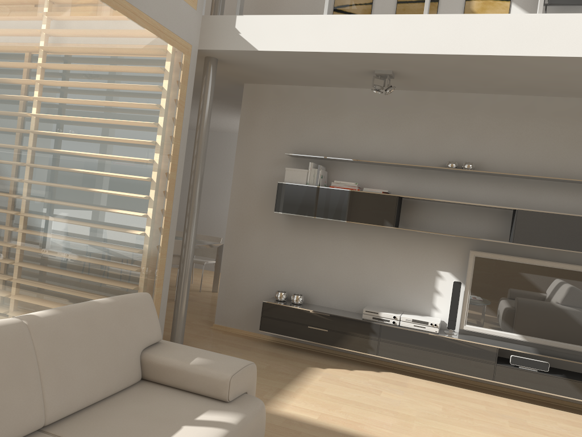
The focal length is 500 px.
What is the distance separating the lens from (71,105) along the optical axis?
3.16m

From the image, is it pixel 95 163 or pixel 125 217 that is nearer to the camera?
pixel 95 163

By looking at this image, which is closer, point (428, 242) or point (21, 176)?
point (21, 176)

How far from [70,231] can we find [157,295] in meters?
1.22

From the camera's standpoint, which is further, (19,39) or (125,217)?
(125,217)

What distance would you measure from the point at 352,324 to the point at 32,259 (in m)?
2.85

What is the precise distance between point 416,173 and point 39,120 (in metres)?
3.32

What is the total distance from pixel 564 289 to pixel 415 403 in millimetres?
1661

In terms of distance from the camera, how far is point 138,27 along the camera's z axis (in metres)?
3.66

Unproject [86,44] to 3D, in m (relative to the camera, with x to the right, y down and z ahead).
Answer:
(-1.30, -1.11, 3.21)

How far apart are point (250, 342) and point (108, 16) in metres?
3.28

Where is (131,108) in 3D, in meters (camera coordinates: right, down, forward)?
(-1.17, -0.80, 3.70)

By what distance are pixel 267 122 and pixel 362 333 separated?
7.87 feet

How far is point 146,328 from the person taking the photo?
2.70m

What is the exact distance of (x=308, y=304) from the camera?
5177 mm

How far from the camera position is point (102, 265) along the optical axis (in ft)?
11.9

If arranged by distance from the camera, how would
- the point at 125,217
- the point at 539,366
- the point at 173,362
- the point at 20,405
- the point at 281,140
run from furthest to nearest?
1. the point at 281,140
2. the point at 539,366
3. the point at 125,217
4. the point at 173,362
5. the point at 20,405

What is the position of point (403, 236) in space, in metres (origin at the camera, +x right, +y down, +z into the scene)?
(1.09, 0.17, 4.92)

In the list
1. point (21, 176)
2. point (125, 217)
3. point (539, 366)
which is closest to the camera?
point (21, 176)

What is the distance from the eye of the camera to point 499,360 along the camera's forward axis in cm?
447

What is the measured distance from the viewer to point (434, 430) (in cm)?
353

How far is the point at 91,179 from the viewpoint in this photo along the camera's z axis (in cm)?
340

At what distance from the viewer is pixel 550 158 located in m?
4.51
